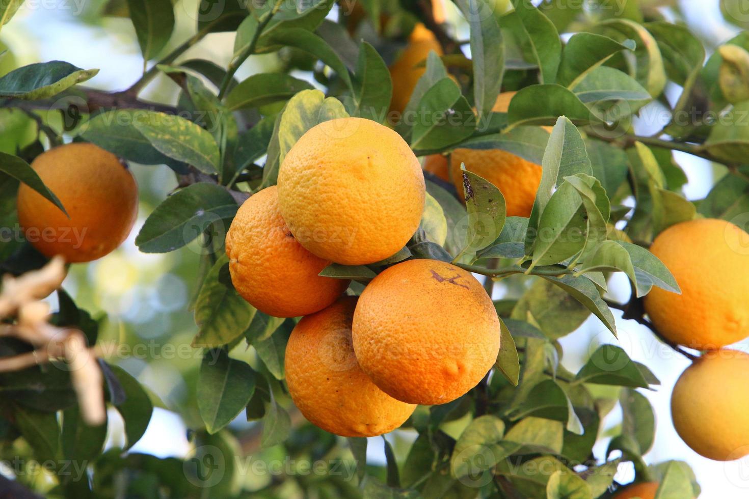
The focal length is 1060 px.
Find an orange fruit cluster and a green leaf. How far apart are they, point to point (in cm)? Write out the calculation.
Orange fruit cluster: at (393, 310), depth ≈ 51.6 cm
Green leaf: at (556, 170), depth ≈ 54.8 cm
Gap in the image plane ≈ 11.0 cm
Depth gap = 54.8 - 51.6 = 3.2 cm
Total distance = √(gap in the image plane² + depth gap²) = √(11.0² + 3.2²) = 11.5 cm
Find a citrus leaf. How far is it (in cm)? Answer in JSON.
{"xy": [186, 218], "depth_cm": 63.2}
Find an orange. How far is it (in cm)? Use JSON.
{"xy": [426, 331], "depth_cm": 51.4}
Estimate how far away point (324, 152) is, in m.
0.53
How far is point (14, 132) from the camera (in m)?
0.86
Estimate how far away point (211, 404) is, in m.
0.67
